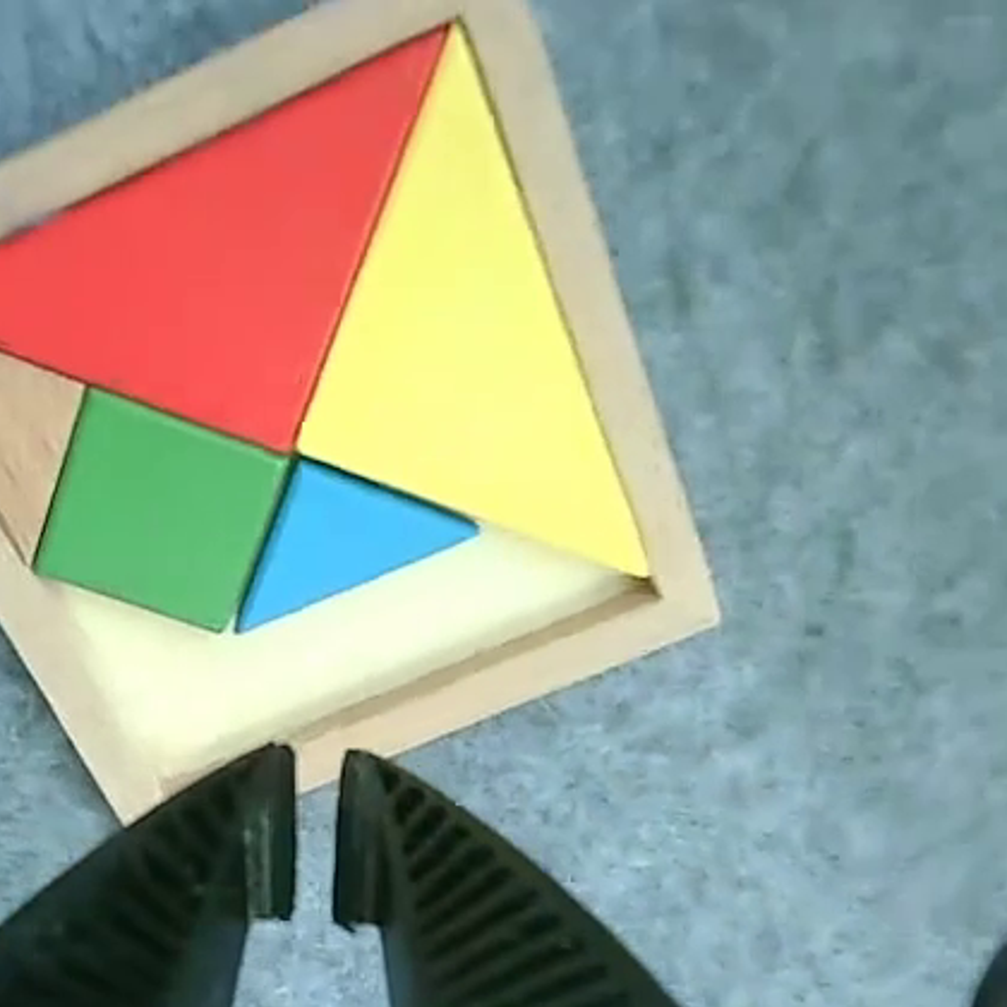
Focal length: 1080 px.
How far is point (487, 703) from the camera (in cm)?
19.5
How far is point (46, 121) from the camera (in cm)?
16.2
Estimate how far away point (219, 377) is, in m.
0.168
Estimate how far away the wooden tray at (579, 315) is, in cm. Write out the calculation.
Real size ~ 11.6 cm
Edge pixels: (140, 94), (404, 750)
Size in the image = sqrt((404 - 140)**2 + (750 - 94)**2) = 707 px
Distance from the camera = focal length * real size / size in the image = 1080 * 11.6 / 707 = 17.7 cm
